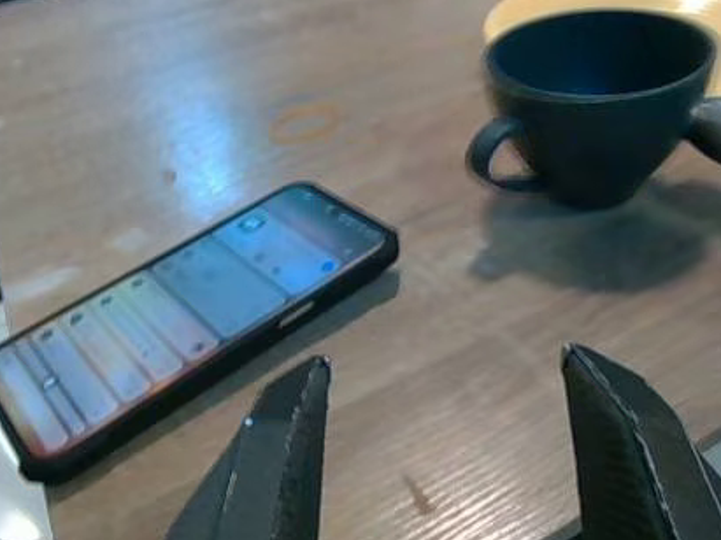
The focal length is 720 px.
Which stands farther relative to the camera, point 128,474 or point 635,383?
point 128,474

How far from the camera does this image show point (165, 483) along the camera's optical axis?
0.236 m

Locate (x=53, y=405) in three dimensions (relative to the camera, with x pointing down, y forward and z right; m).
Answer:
(0.048, 0.253, -0.107)

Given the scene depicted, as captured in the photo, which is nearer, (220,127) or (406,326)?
(406,326)

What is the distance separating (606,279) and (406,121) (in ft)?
0.559

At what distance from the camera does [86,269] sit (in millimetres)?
335

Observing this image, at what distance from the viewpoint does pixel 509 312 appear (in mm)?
282

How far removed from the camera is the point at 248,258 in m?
0.304

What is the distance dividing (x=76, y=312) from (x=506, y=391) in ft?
0.568

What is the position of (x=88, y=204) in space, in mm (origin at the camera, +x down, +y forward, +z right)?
(-35, 383, -144)

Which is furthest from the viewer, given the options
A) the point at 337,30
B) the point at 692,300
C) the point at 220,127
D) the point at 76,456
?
the point at 337,30

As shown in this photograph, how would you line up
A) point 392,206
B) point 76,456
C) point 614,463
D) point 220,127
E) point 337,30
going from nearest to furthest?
point 614,463, point 76,456, point 392,206, point 220,127, point 337,30

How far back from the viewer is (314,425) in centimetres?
9.4

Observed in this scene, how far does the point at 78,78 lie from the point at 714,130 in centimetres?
42.6

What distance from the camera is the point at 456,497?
0.727ft

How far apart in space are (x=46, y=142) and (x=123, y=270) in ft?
0.531

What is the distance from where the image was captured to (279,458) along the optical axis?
0.080 meters

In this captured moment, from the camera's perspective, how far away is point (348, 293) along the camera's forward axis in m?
0.293

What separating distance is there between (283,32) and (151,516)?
0.418 m

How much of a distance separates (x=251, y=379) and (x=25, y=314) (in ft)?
0.383

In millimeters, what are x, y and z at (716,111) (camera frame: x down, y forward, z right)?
(-66, 291, 148)

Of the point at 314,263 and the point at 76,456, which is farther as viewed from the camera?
the point at 314,263

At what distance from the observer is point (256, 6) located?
610 millimetres
